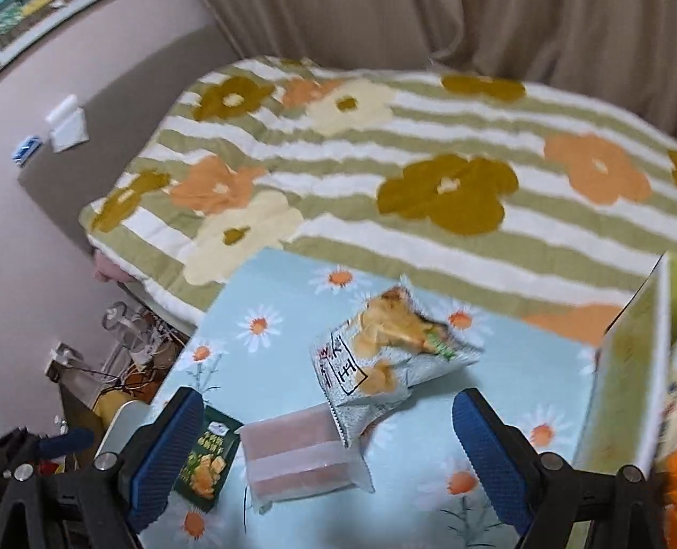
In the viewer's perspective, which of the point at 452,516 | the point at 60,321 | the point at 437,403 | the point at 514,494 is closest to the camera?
the point at 514,494

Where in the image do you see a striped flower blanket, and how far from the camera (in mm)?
(432,164), 680 mm

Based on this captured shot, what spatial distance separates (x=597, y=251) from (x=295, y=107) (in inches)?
38.64

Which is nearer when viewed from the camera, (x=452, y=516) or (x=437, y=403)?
(x=452, y=516)

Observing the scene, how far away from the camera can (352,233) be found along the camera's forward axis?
589 millimetres

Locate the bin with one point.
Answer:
(630, 382)

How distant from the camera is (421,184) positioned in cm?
64.4

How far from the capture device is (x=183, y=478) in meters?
0.236

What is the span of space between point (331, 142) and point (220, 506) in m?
0.833

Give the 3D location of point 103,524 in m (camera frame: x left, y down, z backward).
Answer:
(0.048, 0.050, -0.039)

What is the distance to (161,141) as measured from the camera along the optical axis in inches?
37.93

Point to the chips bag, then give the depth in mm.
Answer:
(384,356), 202 mm

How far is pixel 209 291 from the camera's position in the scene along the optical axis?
601 millimetres

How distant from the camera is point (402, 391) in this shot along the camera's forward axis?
0.209 m

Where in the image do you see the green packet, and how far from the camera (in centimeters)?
(208, 465), 23.9 centimeters

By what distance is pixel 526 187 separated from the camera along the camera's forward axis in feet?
1.905

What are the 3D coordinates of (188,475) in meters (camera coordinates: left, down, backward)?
(0.138, 0.184, -0.236)

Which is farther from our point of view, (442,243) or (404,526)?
(442,243)

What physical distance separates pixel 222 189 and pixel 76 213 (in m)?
0.636

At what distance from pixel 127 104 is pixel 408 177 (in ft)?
3.478

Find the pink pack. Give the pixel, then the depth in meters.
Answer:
[298, 454], 0.206 meters

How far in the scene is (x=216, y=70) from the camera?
1.140 meters
